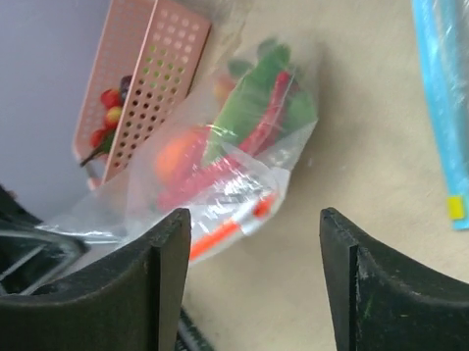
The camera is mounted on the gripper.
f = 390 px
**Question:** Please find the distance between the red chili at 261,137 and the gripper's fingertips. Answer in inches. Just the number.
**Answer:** 5.7

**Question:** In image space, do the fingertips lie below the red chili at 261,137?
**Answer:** yes

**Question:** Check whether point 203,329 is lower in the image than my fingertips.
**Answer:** yes

